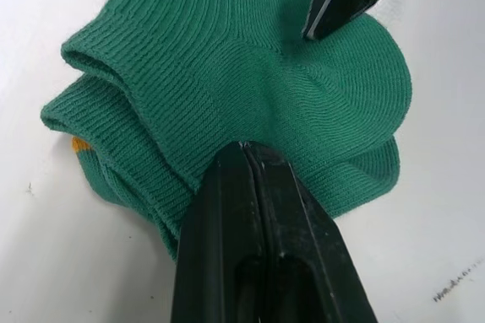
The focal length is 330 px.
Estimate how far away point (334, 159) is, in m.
0.100
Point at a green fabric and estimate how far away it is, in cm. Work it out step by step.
Position in the image: (194, 57)
Endpoints: (107, 3), (358, 205)
Apparent span = √((358 − 107)² + (205 − 3)²) = 322 px
Physical span ≈ 9.3 cm
Depth = focal length × physical span ÷ apparent span = 330 × 9.3 ÷ 322 = 9.5 cm
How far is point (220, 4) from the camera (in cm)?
10.5
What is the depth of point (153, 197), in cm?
8.1
